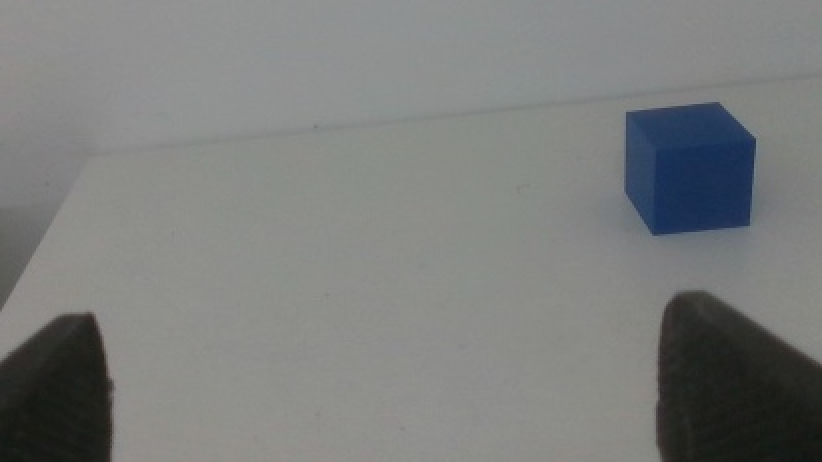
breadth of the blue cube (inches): 2.5
